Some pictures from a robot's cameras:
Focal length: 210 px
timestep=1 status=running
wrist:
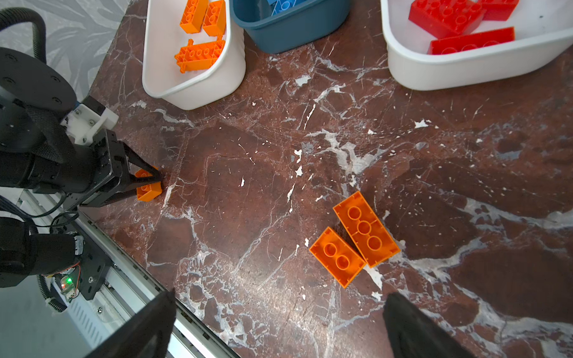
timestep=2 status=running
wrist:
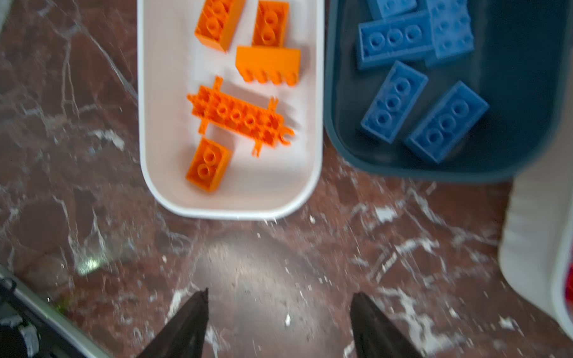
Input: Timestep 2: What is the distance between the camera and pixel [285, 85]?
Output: 23.8 cm
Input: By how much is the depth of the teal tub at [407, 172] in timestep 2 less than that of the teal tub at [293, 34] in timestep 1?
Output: 11.9 cm
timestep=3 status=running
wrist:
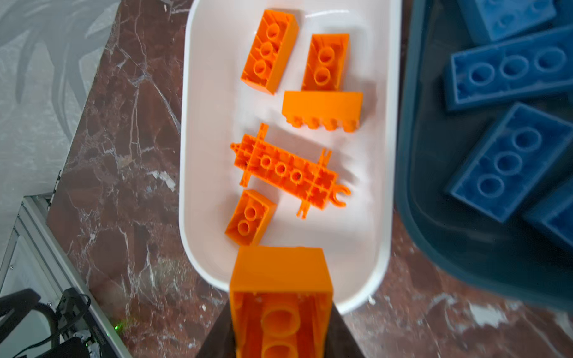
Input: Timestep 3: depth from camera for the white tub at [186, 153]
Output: 18.0 cm
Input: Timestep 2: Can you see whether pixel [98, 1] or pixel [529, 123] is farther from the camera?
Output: pixel [98, 1]
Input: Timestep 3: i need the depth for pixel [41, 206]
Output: 40.7 cm
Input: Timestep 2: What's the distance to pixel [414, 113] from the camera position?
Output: 22.7 cm
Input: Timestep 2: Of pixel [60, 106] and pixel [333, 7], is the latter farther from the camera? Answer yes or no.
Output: no
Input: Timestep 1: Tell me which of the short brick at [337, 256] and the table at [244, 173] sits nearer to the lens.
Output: the short brick
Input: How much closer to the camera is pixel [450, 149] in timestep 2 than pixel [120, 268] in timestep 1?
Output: 14.3 cm
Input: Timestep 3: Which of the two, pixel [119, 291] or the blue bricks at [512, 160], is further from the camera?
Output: pixel [119, 291]
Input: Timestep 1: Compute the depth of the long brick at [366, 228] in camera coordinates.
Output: 21.8 cm
